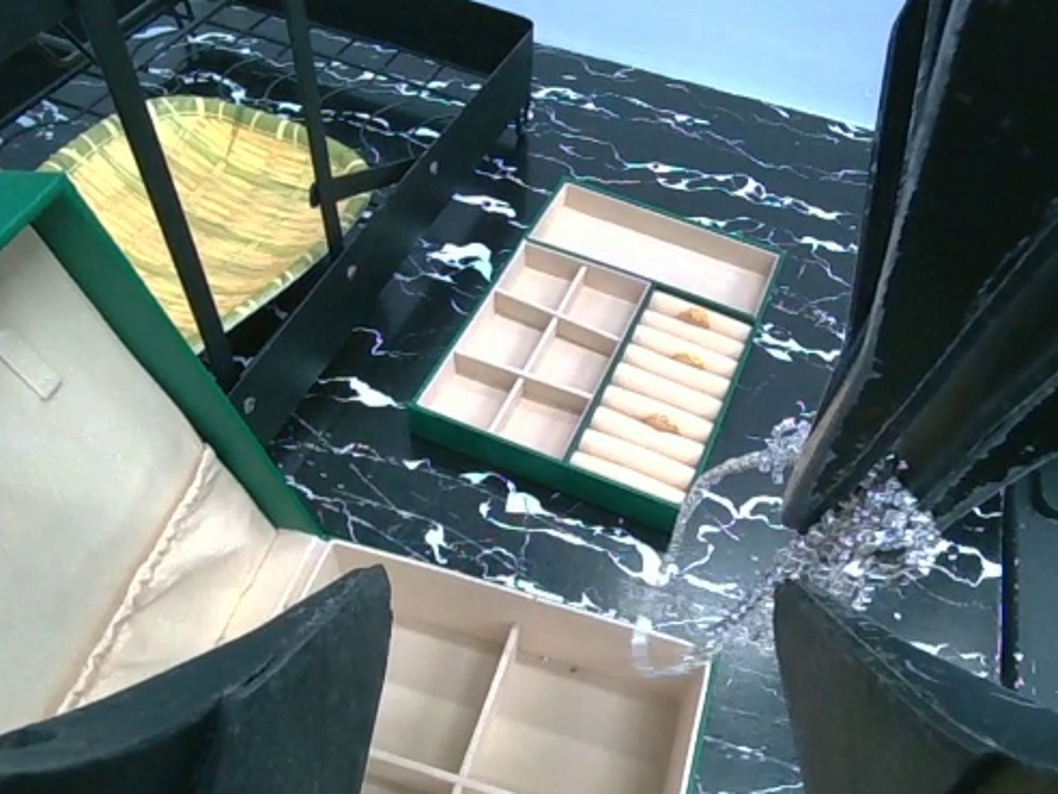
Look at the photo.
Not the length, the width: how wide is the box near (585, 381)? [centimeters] 15.5 centimeters, roughly.
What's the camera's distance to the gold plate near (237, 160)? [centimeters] 50.2 centimeters, roughly.
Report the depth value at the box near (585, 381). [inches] Close to 18.9 inches.
